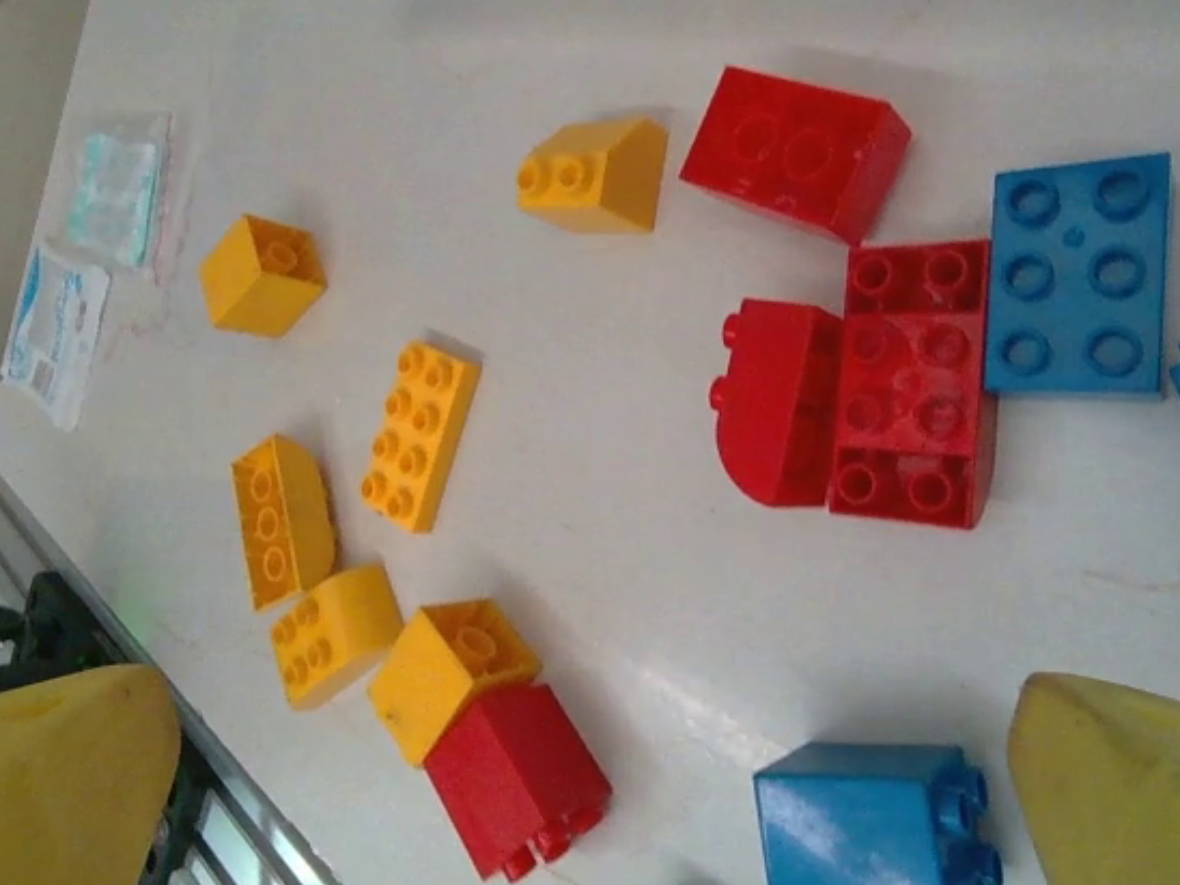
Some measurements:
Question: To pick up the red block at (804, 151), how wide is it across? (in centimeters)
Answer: About 3.1 cm.

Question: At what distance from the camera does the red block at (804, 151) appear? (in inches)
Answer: About 8.2 in.

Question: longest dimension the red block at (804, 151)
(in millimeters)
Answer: About 51 mm.

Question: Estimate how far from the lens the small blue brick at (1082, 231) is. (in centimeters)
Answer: About 17.1 cm.

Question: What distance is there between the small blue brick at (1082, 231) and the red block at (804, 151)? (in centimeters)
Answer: About 6.6 cm.

